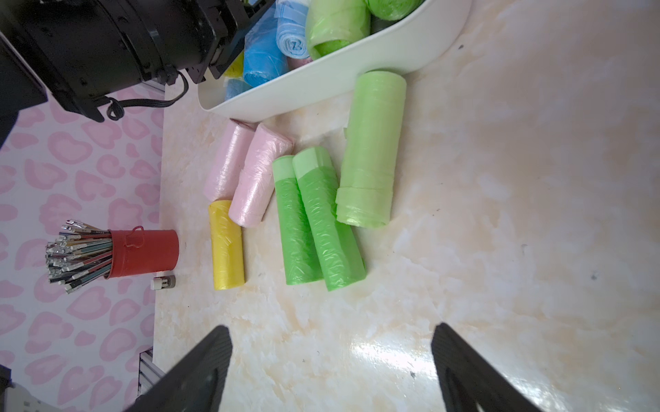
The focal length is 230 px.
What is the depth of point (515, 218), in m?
0.182
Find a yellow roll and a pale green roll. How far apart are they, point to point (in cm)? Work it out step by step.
Yellow roll: at (225, 230), depth ≈ 36.3 cm
Pale green roll: at (338, 24), depth ≈ 18.9 cm
Gap in the image plane ≈ 24.2 cm
Depth gap = 36.3 − 18.9 = 17.4 cm
Total distance = √(gap in the image plane² + depth gap²) = √(24.2² + 17.4²) = 29.8 cm
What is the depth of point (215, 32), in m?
0.195
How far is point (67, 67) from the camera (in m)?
0.154
